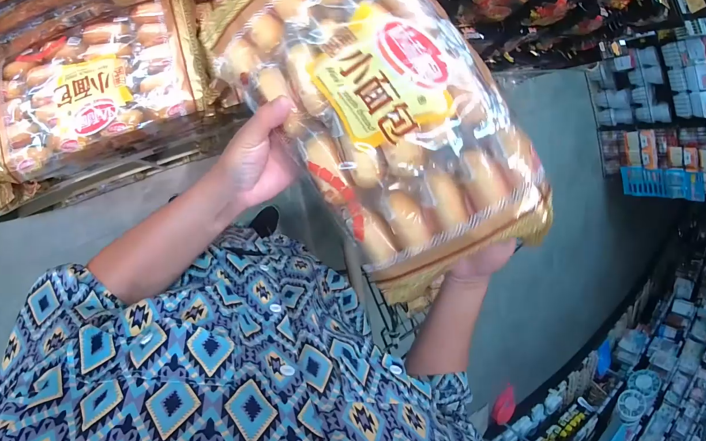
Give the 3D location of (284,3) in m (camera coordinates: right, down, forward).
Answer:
(-0.053, -0.195, 0.272)

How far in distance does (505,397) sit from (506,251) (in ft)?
8.079

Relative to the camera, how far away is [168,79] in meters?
0.386

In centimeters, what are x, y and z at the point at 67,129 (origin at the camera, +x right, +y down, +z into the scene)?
(-36.1, -12.0, 33.6)

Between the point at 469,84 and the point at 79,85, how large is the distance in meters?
0.449

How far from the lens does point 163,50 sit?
14.79 inches

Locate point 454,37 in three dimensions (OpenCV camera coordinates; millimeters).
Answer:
(87, -142, 247)

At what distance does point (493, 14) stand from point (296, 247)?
0.564m

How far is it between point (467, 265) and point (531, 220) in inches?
6.72

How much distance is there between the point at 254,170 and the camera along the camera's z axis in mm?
337

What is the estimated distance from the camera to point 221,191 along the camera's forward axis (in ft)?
1.106

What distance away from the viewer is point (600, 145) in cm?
258.9

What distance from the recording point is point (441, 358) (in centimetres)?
47.0

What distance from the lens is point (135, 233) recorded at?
12.59 inches

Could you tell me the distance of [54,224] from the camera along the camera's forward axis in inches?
41.84

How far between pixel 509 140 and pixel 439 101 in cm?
6.5

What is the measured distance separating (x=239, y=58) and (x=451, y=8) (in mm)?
372

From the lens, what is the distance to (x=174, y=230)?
328 millimetres
